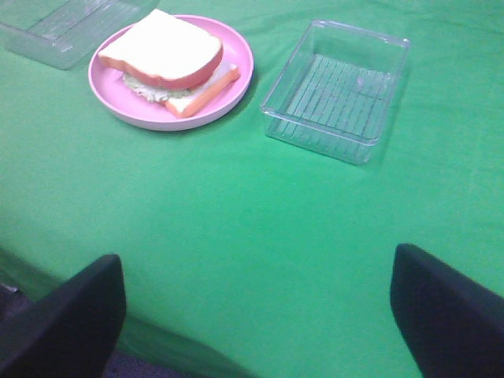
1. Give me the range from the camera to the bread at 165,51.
~480 mm
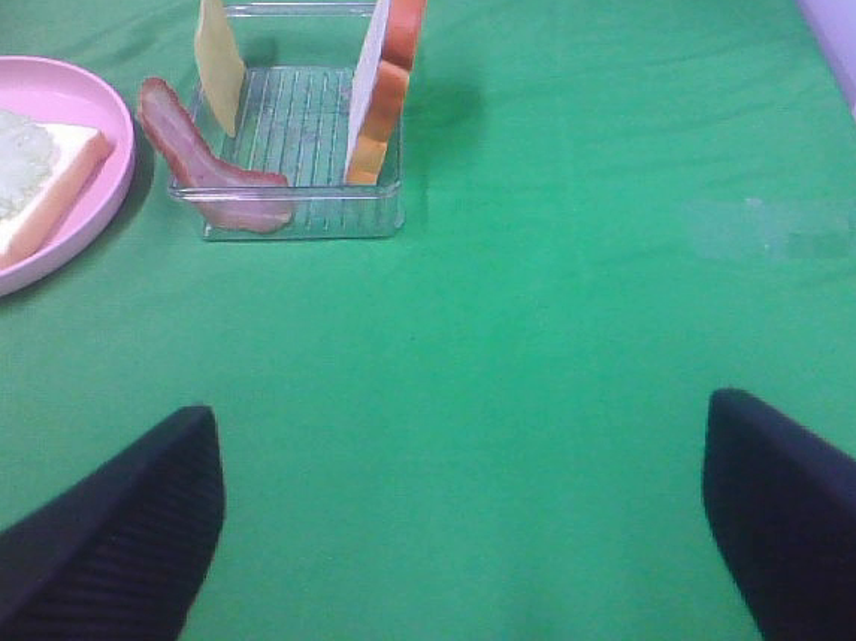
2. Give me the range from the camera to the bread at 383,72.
~418 mm
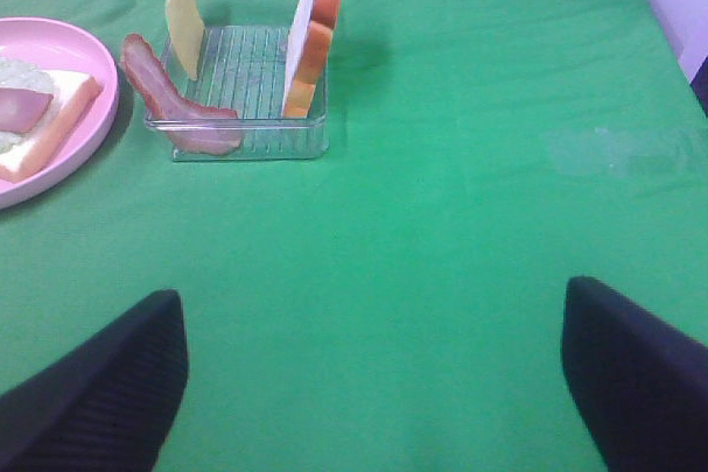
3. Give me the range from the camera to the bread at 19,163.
~426 mm
